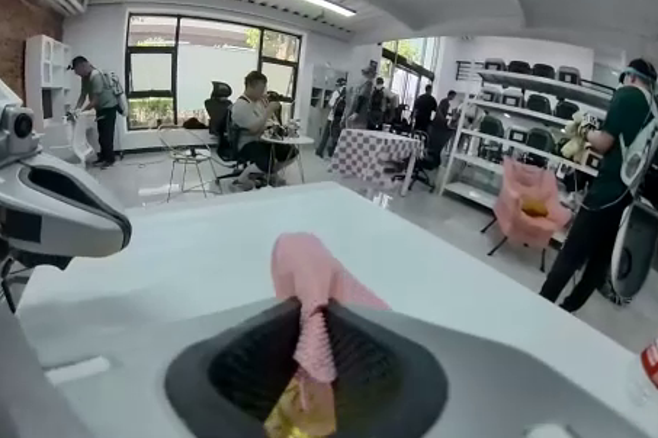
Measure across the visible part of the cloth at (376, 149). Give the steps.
Physical size: about 54.5 cm
Opposite edges: (369, 182), (381, 132)
Size in pixels = sqrt((381 - 369)^2 + (182 - 132)^2) = 51 px
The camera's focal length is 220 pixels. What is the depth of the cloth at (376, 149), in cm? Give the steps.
Depth = focal length * physical size / size in pixels = 220 * 54.5 / 51 = 235.1 cm
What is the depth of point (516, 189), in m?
1.648
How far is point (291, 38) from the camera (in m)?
4.252
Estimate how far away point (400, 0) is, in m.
2.640
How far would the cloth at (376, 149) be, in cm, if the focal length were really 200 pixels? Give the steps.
Depth = focal length * physical size / size in pixels = 200 * 54.5 / 51 = 213.7 cm
